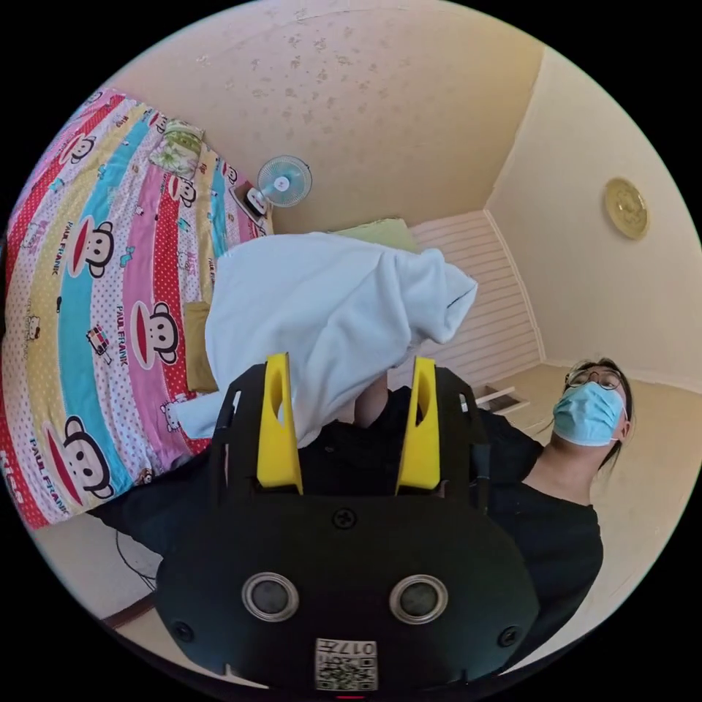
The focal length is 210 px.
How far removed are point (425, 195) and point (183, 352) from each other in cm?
254.8

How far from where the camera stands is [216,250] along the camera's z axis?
0.774m

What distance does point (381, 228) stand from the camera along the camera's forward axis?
2069mm

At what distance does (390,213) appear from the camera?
200.4 centimetres

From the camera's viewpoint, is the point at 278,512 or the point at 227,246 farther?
the point at 227,246

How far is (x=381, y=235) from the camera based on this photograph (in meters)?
2.074

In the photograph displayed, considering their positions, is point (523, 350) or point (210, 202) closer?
point (210, 202)

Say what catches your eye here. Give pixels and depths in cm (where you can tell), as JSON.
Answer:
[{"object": "small fan", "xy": [281, 181], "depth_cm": 99.5}, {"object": "white sweatshirt", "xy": [330, 314]}, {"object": "bed", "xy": [96, 292]}]

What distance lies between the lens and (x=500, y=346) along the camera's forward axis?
7.190 ft

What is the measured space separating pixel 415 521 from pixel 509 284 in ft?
9.956

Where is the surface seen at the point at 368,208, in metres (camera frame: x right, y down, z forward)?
(0.147, -1.599, 1.846)

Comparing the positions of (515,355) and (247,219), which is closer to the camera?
(247,219)

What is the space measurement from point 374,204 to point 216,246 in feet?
5.660

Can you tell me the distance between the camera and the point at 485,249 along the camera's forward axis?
6.936 ft

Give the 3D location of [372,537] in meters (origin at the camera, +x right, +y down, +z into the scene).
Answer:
(0.005, 0.047, 0.042)

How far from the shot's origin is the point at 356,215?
1.908 metres

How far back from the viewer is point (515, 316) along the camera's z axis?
213.0cm

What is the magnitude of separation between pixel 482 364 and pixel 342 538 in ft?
8.894
